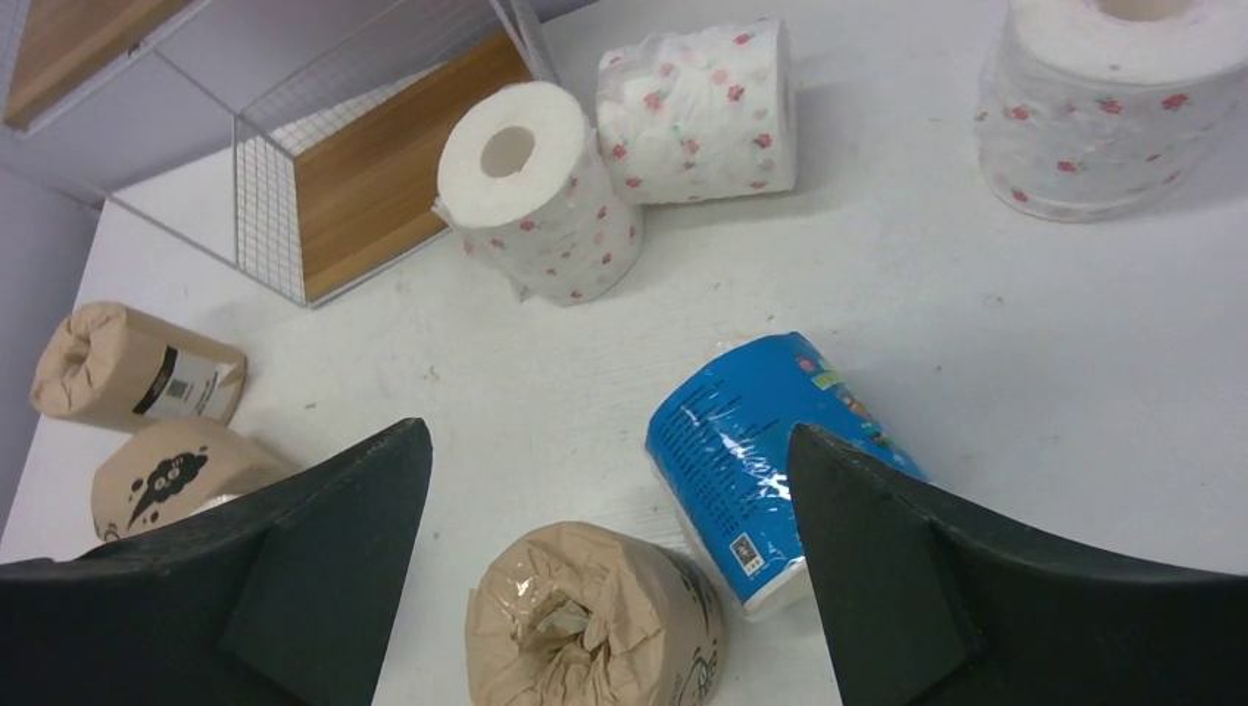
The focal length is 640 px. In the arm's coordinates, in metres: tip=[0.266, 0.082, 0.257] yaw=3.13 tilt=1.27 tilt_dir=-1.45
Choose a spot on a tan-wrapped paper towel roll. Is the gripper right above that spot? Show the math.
Tan-wrapped paper towel roll: pixel (595, 614)
Spot straight below the gripper: (741, 513)
Gap right in the image ≈ -0.064 m
Gap up in the image ≈ -0.043 m
Image right, in the arm's axes = (cos(yaw), sin(yaw)) = (cos(3.13), sin(3.13)) = (-1.000, 0.012)
Image up, in the arm's axes = (-sin(yaw), cos(yaw)) = (-0.012, -1.000)
Move = gap right · image right + gap up · image up = -0.064 · (-1.000, 0.012) + (-0.043) · (-0.012, -1.000) = (0.065, 0.042) m
Target = tip + move = (0.266, 0.082) + (0.065, 0.042) = (0.331, 0.124) m
Distance to move = √(0.065² + 0.042²) = 0.077 m
Lined up (within 0.02 m)? 0.077 ≥ 0.02, so no
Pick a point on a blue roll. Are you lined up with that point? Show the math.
Blue roll: pixel (768, 389)
Spot straight below the gripper: (741, 513)
Gap right in the image ≈ 0.016 m
Gap up in the image ≈ 0.056 m
Image right, in the arm's axes = (cos(yaw), sin(yaw)) = (cos(3.13), sin(3.13)) = (-1.000, 0.012)
Image up, in the arm's axes = (-sin(yaw), cos(yaw)) = (-0.012, -1.000)
Move = gap right · image right + gap up · image up = 0.016 · (-1.000, 0.012) + 0.056 · (-0.012, -1.000) = (-0.017, -0.056) m
Target = tip + move = (0.266, 0.082) + (-0.017, -0.056) = (0.249, 0.026) m
Distance to move = √((-0.017)² + (-0.056)²) = 0.059 m
Lined up (within 0.02 m)? 0.059 ≥ 0.02, so no
